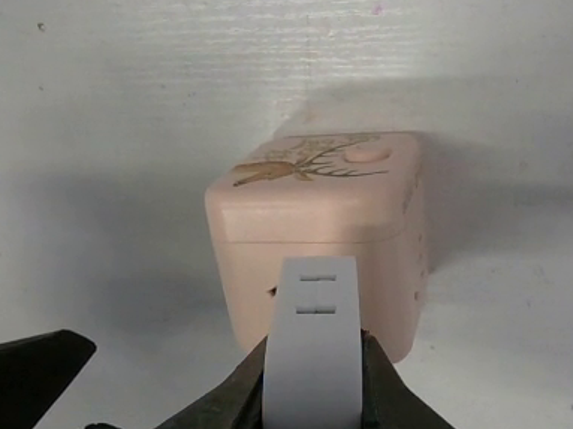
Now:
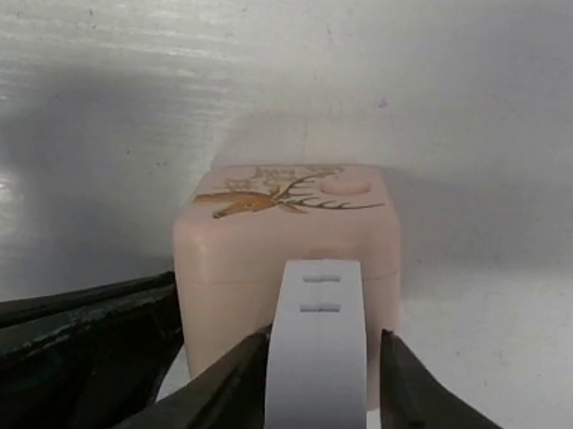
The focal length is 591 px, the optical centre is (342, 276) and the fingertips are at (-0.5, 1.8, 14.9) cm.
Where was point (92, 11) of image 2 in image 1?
out of view
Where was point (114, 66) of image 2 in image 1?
[143, 14]
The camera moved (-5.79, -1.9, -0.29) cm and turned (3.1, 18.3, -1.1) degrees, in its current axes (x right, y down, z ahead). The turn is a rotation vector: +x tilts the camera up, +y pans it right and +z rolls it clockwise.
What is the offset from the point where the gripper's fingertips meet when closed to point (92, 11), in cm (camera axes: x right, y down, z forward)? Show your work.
Match in image 1: out of view, so can't triangulate
Estimated depth ≈ 16.8 cm
Right of the camera = (x - centre x) * depth / focal length = (92 - 342) * 16.8 / 591 = -7.1 cm
Down from the camera = (y - centre y) * depth / focal length = (11 - 276) * 16.8 / 591 = -7.5 cm
From the fingertips = (right, down, depth) - fingertips = (-7.1, -7.5, 16.8) - (-0.5, 1.8, 14.9) = (-6.6, -9.3, 1.9) cm
Would the fingertips close on that exact spot? no
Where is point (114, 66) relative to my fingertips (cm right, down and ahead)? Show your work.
Match in image 1: (143, 14)
Lens distortion: small
Without the rotation = (143, 14) rotated by (-3.1, -18.3, 1.1) degrees = (-87, 2)
Disparity in x = -87 - 114 = -201 px
Pixels from centre = -87 - 342 = -429 px
Depth = (focal length * move right - pixels from centre * move ahead) / disparity = (591 * (-5.79) - (-429) * (-0.29)) / (-201) = (-3421.89 - 124.41) / (-201) = -3546.3 / (-201) = 17.6 cm
Right of the camera = (x - centre x) * depth / focal length = (114 - 342) * 17.6 / 591 = -6.8 cm
Down from the camera = (y - centre y) * depth / focal length = (66 - 276) * 17.6 / 591 = -6.3 cm
From the fingertips = (right, down, depth) - fingertips = (-6.8, -6.3, 17.6) - (-0.5, 1.8, 14.9) = (-6.3, -8.1, 2.7) cm
Would the fingertips close on that exact spot? no
